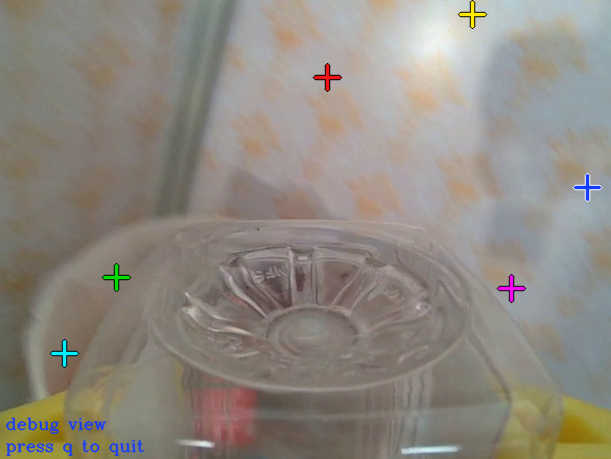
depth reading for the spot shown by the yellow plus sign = 35.8 cm
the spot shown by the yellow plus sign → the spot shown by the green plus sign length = 37.1 cm
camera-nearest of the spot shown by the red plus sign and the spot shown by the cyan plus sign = the spot shown by the cyan plus sign
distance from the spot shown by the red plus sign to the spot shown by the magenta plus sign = 27.7 cm
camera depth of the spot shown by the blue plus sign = 37.7 cm
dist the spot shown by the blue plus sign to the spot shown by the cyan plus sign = 42.8 cm
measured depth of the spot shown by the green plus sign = 37.8 cm
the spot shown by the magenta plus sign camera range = 43.9 cm
